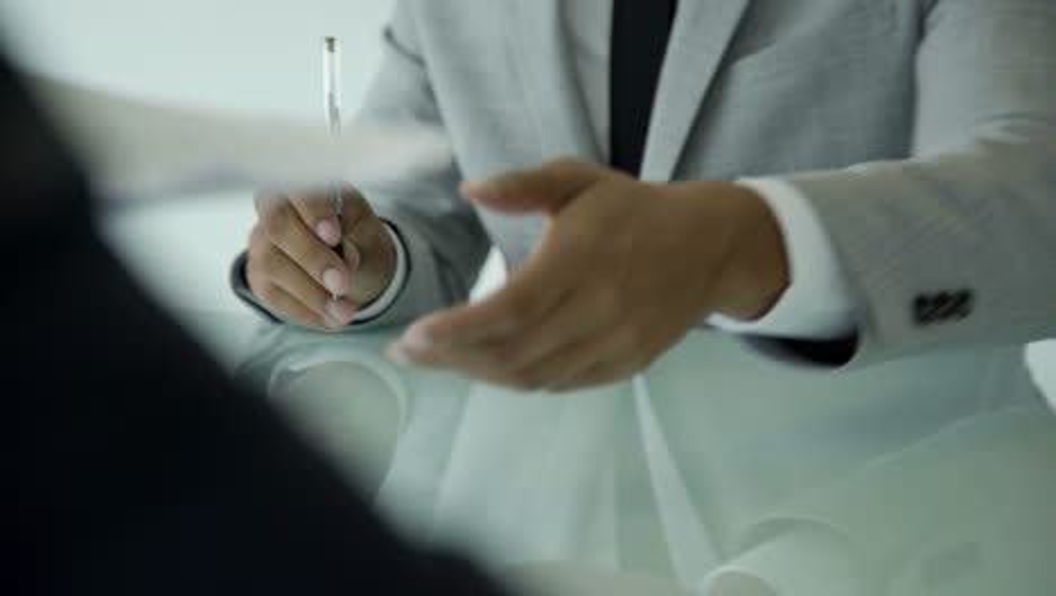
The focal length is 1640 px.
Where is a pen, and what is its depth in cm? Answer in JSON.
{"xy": [332, 107], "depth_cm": 89.4}
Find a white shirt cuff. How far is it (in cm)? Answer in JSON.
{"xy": [806, 274], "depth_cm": 70.0}
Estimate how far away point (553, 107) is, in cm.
108.7
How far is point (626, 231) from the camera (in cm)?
60.7
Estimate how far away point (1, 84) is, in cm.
42.2
